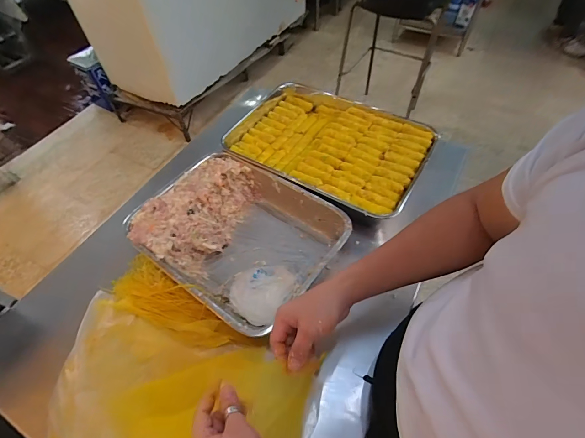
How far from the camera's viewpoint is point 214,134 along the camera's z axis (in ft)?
3.66

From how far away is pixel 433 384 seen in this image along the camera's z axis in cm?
33.0

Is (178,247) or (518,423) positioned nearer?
(518,423)

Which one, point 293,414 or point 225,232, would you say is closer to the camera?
point 293,414

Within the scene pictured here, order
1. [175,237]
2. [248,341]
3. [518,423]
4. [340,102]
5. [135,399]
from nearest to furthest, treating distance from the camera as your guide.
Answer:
[518,423], [135,399], [248,341], [175,237], [340,102]

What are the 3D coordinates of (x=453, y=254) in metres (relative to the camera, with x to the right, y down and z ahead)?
(0.220, 0.049, 0.443)

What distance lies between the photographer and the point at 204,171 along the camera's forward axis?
780mm

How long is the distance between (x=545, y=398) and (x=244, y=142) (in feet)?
2.57

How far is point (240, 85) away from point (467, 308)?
2773mm

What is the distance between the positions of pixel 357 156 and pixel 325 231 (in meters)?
0.21

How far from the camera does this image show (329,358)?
1.939 feet

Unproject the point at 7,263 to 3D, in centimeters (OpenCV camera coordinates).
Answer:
(-163.4, 25.3, 185.7)

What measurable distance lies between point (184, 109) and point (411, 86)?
1.71 metres

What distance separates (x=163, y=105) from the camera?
232.9 centimetres

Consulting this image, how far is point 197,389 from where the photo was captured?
1.753ft

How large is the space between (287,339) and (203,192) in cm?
41.7

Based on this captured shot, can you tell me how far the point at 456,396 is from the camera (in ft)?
1.00

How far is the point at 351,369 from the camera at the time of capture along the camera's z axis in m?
0.57

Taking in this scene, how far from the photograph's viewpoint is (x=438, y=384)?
0.33m

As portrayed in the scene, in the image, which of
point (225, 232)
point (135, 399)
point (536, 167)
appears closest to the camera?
point (536, 167)

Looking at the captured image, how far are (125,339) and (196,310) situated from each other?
128 millimetres

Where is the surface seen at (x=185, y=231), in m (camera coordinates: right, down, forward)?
(-0.227, 0.027, 0.690)

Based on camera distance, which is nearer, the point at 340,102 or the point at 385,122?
the point at 385,122
